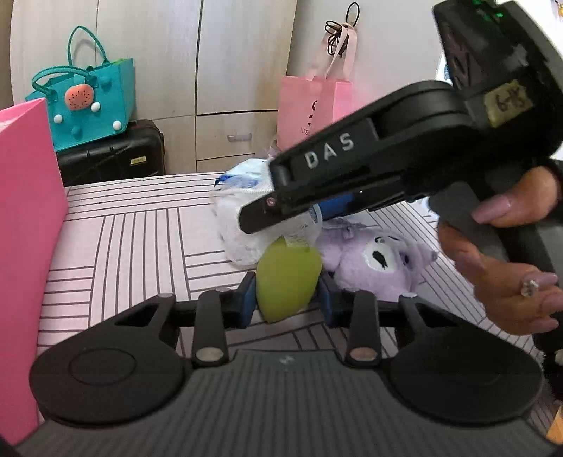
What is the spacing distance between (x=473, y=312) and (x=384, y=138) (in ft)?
0.65

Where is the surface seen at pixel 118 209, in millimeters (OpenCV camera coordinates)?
(-154, -7, 208)

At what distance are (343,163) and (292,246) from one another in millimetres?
71

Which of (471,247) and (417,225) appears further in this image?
(417,225)

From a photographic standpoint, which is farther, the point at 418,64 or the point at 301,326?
the point at 418,64

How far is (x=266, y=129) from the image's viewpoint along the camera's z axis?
1.05 meters

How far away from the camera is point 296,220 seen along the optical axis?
163mm

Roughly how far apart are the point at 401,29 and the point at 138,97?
810 mm

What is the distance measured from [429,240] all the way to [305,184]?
0.686 feet

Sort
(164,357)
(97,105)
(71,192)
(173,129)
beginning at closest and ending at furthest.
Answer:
(164,357) < (71,192) < (97,105) < (173,129)

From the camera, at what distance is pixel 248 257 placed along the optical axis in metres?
0.17

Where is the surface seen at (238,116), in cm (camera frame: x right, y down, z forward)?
(-18.0, -38.9, 95.7)

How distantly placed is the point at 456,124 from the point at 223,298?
0.11 m

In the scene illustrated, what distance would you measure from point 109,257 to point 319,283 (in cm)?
15.4

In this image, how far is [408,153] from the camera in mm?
81

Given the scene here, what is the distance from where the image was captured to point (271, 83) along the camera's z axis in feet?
3.05

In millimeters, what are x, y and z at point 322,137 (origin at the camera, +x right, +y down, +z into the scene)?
(13, -28, 90)

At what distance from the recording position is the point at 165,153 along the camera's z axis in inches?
35.63

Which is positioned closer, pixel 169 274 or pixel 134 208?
pixel 169 274

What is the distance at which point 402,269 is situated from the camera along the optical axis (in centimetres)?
15.7

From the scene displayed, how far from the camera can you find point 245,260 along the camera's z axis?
0.18 m

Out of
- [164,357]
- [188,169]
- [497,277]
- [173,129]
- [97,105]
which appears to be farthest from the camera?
[188,169]

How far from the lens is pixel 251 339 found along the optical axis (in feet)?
0.47
